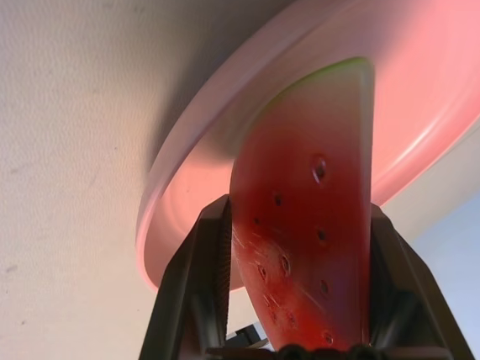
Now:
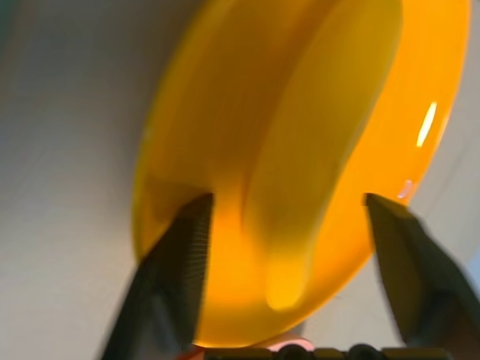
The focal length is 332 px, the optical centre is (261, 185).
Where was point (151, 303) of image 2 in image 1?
on the gripper
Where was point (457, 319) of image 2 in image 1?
on the gripper
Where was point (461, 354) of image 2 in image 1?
on the gripper
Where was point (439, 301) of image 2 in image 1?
on the gripper
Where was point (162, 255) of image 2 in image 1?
on the gripper
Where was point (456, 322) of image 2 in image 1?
on the gripper
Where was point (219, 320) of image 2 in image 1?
out of view
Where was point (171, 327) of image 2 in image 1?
on the gripper
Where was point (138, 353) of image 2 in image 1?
on the gripper
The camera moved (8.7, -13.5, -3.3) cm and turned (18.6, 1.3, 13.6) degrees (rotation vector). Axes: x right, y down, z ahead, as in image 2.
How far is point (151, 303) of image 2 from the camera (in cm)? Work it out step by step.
Match in image 1: it moves with the camera, so can't triangulate
Depth by eye ≈ 7.4 cm
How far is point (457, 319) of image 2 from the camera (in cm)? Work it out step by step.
Match in image 1: it moves with the camera, so can't triangulate
Depth by eye ≈ 7.5 cm
